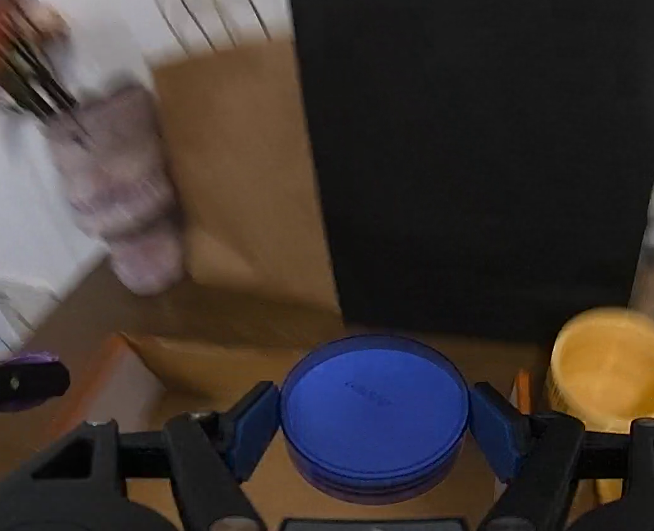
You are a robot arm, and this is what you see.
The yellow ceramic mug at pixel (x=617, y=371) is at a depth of 27 centimeters.
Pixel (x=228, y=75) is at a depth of 39 centimeters.
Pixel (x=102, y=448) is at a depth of 8 centimeters.
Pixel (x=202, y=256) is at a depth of 53 centimeters.
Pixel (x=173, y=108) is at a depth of 44 centimeters.
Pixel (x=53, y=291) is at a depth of 91 centimeters.
